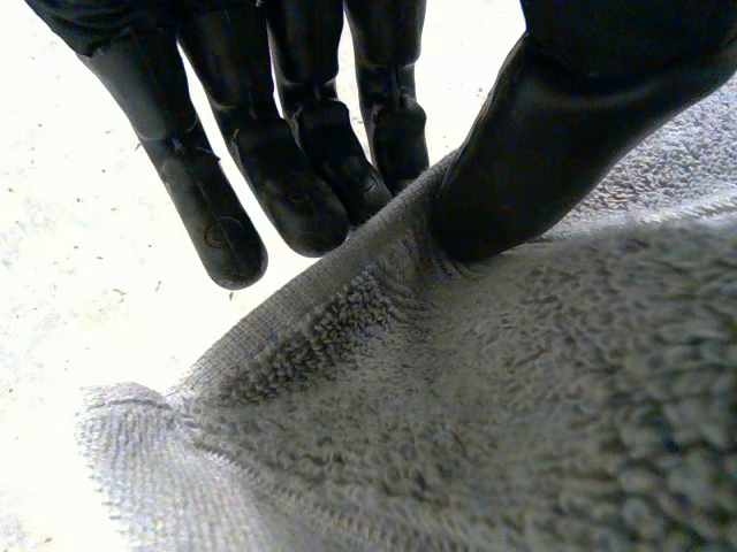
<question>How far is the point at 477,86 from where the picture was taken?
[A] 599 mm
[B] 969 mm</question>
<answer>A</answer>
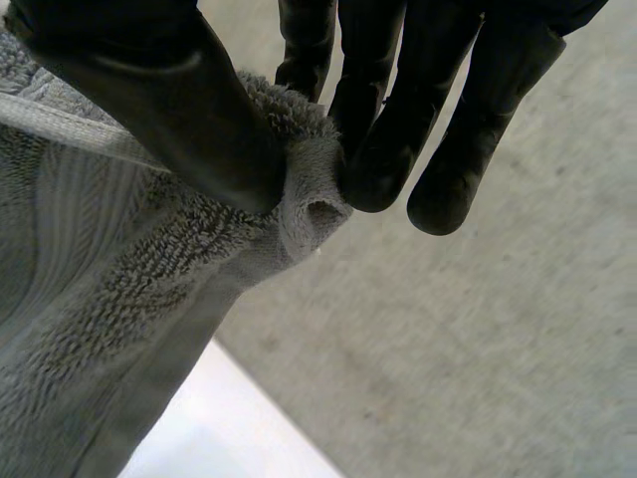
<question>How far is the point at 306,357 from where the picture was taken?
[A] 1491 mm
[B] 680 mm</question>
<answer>B</answer>
